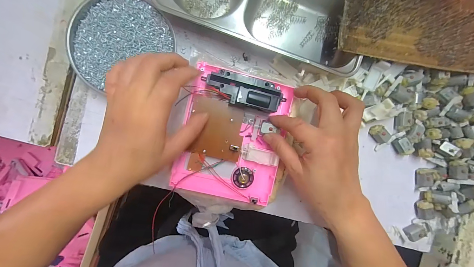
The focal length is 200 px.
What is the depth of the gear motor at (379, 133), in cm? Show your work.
Endpoints: (372, 125), (386, 142)
Real span ~ 3.4 cm
Apparent span = sqrt((386 - 372)**2 + (142 - 125)**2) = 22 px
Distance from the camera = focal length * real span / apparent span = 200 * 3.4 / 22 = 30.9 cm
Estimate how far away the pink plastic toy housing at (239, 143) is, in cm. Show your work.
Endpoints: (246, 74), (223, 202)
Real span ~ 16.6 cm
Apparent span = sqrt((246 - 223)**2 + (202 - 74)**2) = 130 px
Distance from the camera = focal length * real span / apparent span = 200 * 16.6 / 130 = 25.5 cm
